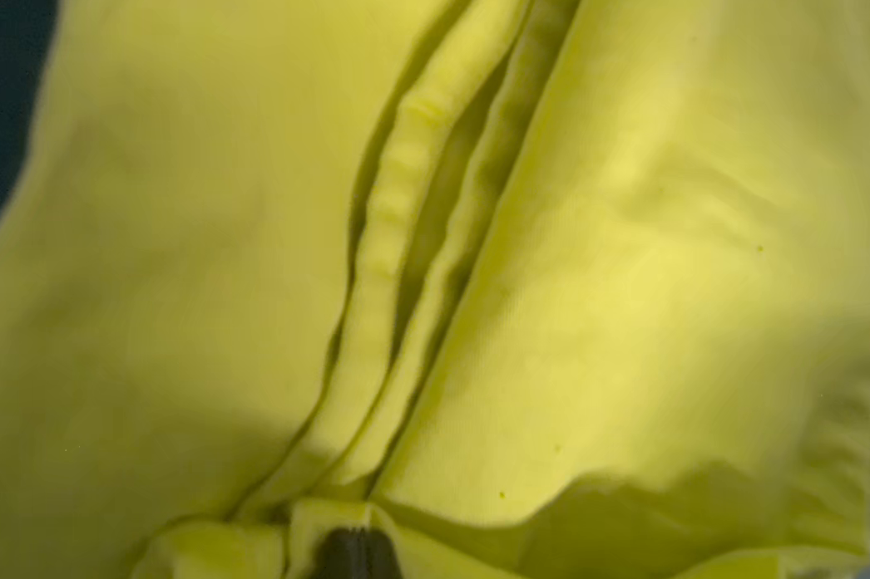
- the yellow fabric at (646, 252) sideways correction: right: 55mm
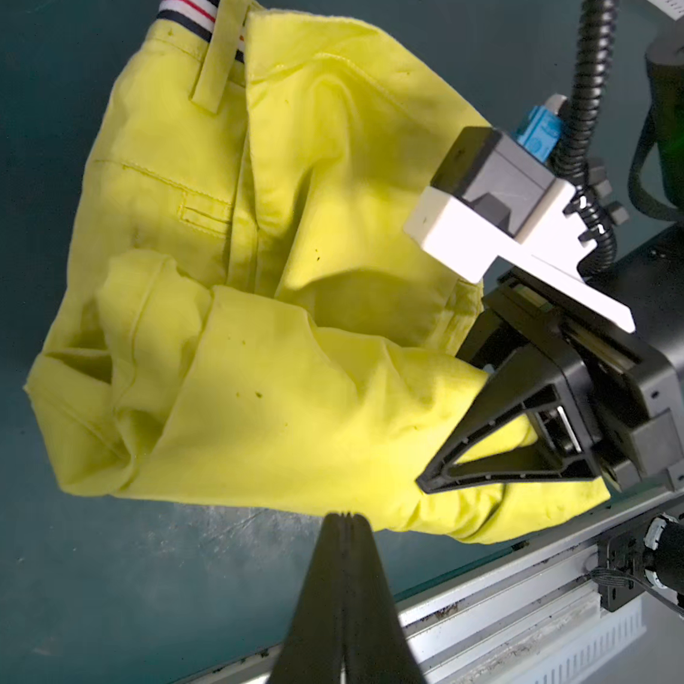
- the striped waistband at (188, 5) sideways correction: left: 62mm
